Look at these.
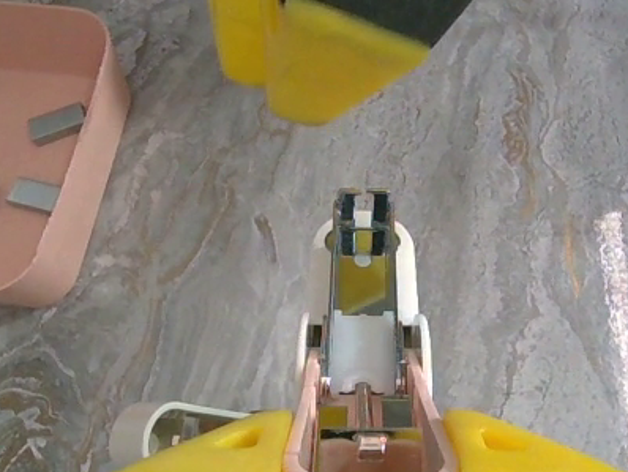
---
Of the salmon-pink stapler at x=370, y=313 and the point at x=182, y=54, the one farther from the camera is the point at x=182, y=54.
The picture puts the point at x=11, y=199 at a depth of 28.7 cm.
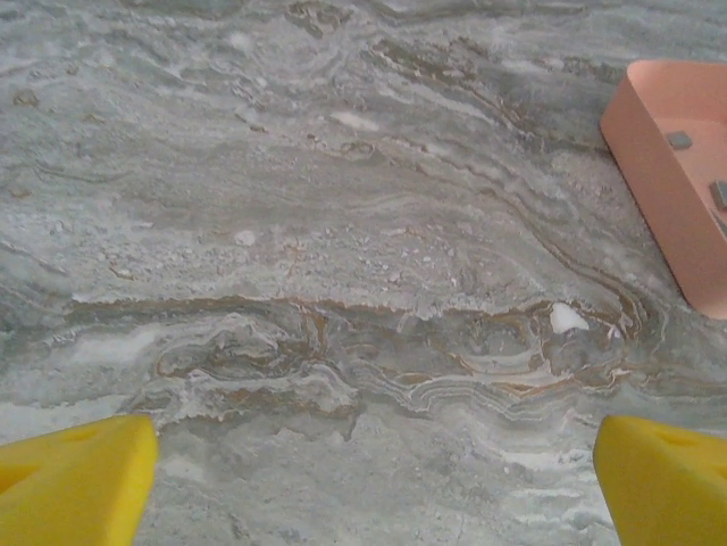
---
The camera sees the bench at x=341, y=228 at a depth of 25.2 cm.
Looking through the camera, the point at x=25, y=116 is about 26.1 cm away.
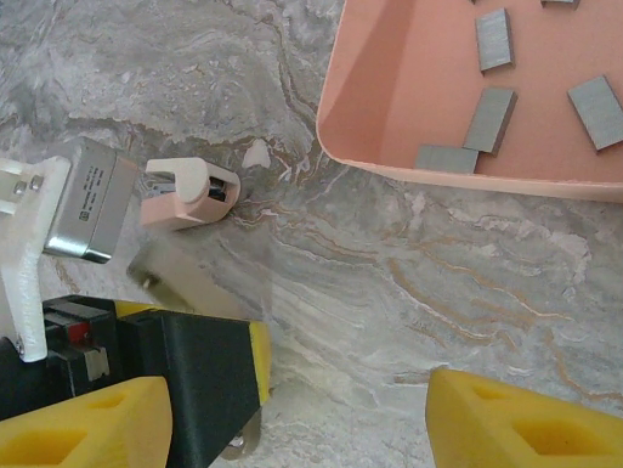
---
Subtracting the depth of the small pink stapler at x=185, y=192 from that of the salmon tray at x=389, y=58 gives -4.0 cm.
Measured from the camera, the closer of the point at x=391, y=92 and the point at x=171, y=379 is the point at x=171, y=379.
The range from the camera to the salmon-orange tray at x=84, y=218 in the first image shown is 27.0 cm.
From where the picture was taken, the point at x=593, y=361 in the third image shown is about 16.0 cm away.
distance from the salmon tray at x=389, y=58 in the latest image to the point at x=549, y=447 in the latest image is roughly 18.2 cm
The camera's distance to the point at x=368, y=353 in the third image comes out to 20.7 cm.
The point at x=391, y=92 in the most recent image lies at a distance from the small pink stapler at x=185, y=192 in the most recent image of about 12.1 cm.
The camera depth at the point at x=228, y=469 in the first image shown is 7.4 cm.
